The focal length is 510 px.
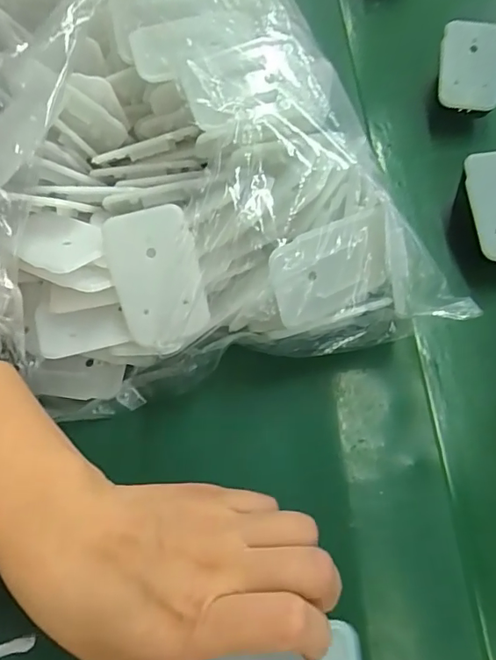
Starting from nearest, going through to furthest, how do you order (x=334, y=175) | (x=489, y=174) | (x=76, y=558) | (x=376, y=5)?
1. (x=76, y=558)
2. (x=334, y=175)
3. (x=489, y=174)
4. (x=376, y=5)

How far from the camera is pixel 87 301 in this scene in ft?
0.880

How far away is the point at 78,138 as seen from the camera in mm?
307

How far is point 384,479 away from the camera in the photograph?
25.9 centimetres

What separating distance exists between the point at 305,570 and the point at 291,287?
0.123 meters

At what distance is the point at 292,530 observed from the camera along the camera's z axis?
213 millimetres

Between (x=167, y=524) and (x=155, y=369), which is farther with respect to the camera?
(x=155, y=369)

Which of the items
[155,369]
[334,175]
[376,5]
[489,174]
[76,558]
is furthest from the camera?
[376,5]

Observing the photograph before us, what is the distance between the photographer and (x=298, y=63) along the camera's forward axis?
26.2cm

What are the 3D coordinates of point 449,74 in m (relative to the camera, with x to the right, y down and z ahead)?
(0.137, -0.173, 0.349)

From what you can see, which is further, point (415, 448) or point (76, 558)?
point (415, 448)

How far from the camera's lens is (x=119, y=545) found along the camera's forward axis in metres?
0.202

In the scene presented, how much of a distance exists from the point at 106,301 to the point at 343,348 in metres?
0.129

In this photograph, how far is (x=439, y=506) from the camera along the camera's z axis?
0.253 m

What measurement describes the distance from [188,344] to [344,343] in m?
0.083

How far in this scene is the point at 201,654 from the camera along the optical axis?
0.186 m

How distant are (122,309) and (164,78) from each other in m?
0.126

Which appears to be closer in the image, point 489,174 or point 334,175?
point 334,175

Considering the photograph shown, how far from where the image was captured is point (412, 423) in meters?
0.271

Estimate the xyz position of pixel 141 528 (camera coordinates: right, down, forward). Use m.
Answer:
(-0.044, 0.082, 0.208)

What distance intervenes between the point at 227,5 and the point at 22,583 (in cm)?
30.0

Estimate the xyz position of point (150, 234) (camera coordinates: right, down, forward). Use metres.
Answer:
(-0.050, -0.049, 0.259)

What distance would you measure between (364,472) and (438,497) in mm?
37
